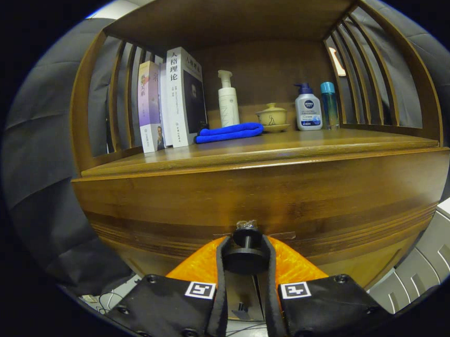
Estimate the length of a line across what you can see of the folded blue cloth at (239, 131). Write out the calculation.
Physical size ≈ 14.0 cm
Edges: (196, 137), (263, 128)
Apparent size = sqrt((263 - 196)^2 + (137 - 128)^2) = 68 px
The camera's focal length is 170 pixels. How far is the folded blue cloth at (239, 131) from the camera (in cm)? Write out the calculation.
Distance = focal length * physical size / apparent size = 170 * 14.0 / 68 = 35.0 cm
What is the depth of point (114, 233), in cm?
17.4
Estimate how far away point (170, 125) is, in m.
0.31
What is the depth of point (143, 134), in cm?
29.6
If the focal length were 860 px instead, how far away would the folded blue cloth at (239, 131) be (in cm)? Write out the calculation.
Distance = focal length * physical size / apparent size = 860 * 14.0 / 68 = 177.1 cm
